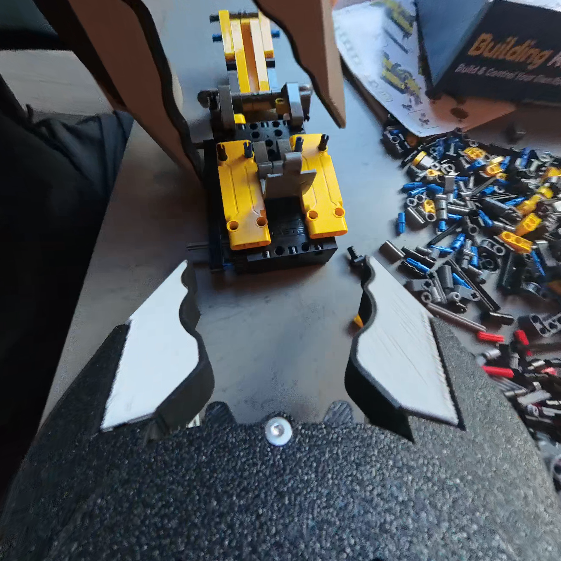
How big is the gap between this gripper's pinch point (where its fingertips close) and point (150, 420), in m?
0.112

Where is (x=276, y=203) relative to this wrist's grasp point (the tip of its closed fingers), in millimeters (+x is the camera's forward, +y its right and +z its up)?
(-5, -2, 34)

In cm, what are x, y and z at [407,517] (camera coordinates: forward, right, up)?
(4.0, 2.2, -4.1)

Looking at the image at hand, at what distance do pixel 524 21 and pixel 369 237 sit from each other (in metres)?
0.179

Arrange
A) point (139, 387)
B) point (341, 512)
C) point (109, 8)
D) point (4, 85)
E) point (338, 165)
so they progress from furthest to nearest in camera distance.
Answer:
point (4, 85), point (338, 165), point (109, 8), point (139, 387), point (341, 512)

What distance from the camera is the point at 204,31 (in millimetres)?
227

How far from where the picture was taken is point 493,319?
15.6cm

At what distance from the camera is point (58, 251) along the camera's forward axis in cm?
18.7

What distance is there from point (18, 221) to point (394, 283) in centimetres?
24.8

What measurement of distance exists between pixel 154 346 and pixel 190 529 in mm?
49

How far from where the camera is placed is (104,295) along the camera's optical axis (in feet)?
0.498

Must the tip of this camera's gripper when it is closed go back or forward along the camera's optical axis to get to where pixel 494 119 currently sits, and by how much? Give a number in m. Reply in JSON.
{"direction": "forward", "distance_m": 0.064}

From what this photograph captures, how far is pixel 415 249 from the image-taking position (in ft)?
0.563

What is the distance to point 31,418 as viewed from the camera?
0.633ft

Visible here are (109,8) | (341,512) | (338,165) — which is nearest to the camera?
(341,512)

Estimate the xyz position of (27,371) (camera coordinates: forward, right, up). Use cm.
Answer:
(17.7, -19.0, -6.8)

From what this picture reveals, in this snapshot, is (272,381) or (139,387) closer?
(139,387)

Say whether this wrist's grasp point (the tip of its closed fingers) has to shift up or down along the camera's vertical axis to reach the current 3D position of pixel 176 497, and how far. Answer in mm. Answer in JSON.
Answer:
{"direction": "down", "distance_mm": 53}

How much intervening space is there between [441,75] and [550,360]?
0.758ft

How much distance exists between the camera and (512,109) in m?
0.220

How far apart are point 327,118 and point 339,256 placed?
0.129m

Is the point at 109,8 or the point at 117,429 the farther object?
the point at 109,8

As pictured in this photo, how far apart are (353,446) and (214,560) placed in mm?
30

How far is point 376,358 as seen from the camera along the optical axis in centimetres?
7.3

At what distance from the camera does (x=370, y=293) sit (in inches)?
4.00

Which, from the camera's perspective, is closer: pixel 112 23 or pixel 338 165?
pixel 112 23

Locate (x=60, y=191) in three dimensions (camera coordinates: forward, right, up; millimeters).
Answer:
(200, -186, 75)
